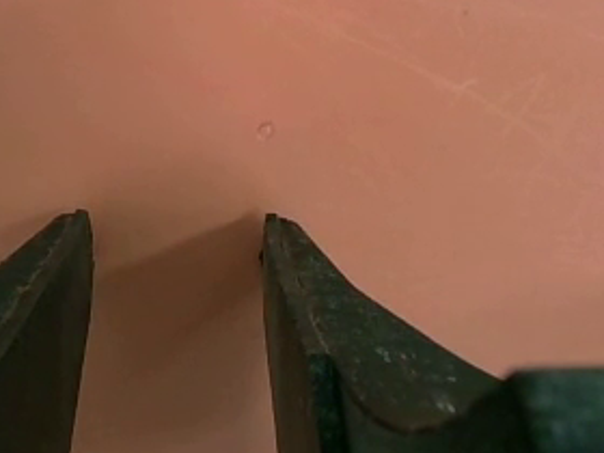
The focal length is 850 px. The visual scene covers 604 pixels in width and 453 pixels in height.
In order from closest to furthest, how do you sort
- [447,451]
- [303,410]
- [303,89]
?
[447,451] < [303,410] < [303,89]

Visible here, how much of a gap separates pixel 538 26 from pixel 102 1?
75 mm

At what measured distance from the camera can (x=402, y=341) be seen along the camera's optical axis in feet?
0.304

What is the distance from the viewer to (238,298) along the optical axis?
156 mm

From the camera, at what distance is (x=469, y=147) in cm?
15.1

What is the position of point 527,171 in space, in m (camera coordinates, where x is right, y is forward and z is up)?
(0.039, 0.153, 0.010)

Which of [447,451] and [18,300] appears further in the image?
[18,300]

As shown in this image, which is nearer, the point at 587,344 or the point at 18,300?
the point at 18,300

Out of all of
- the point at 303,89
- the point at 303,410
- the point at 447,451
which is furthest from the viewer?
the point at 303,89

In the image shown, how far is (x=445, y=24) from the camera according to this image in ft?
0.480

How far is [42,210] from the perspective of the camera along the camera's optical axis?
0.148 metres

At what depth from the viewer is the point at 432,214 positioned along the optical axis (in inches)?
6.06

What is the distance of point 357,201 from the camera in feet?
0.500

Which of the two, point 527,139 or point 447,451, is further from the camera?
point 527,139

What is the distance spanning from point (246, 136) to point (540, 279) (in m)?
0.058

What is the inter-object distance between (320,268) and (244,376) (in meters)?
0.049

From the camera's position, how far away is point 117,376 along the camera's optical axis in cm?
15.6

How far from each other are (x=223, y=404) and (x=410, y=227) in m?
0.047

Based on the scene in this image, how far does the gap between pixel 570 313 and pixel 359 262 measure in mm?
38

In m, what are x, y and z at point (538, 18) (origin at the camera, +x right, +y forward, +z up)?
(0.041, 0.147, 0.036)

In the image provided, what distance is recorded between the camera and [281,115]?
0.483ft

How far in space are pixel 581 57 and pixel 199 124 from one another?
67 millimetres

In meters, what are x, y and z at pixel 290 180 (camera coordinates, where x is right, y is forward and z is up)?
(-0.002, 0.150, 0.008)
